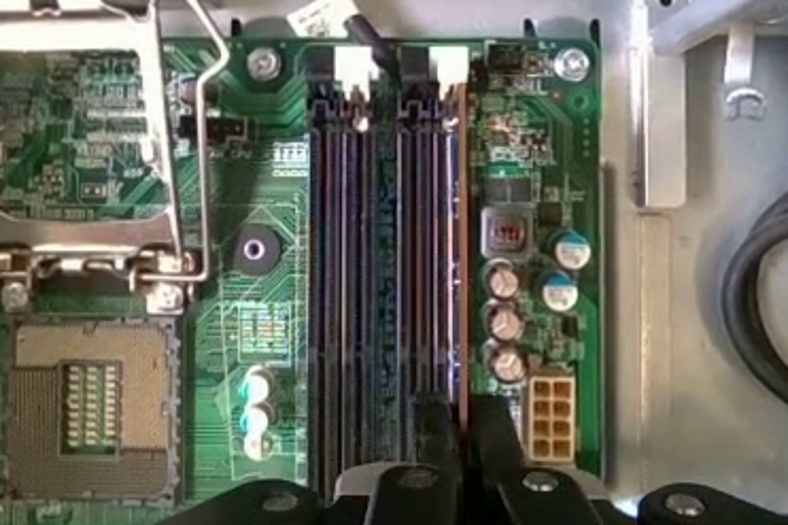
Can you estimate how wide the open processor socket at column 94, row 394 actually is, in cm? Just about 3.9 centimeters.
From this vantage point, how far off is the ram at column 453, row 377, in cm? The camera is 18.2 centimeters from the ram at column 453, row 377.
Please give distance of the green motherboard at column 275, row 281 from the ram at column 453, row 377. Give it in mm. roughly 47 millimeters
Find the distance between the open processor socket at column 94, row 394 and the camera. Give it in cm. Somewhere near 19.4 centimeters.
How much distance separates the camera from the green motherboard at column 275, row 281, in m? Maybe 0.196 meters.
